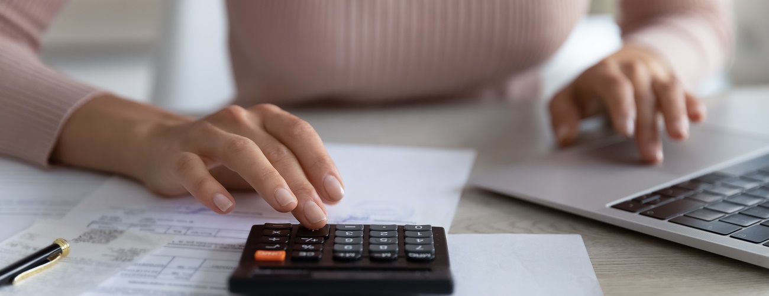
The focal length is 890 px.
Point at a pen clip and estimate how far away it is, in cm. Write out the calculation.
Location: (45, 264)
Opposite edges: (14, 283), (68, 244)
Size in pixels = sqrt((68 - 14)^2 + (283 - 244)^2) = 67 px
Real size: about 3.3 cm
Depth = focal length * real size / size in pixels = 890 * 3.3 / 67 = 43.8 cm
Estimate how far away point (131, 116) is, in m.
0.580
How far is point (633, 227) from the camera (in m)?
0.472
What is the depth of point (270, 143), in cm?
51.8
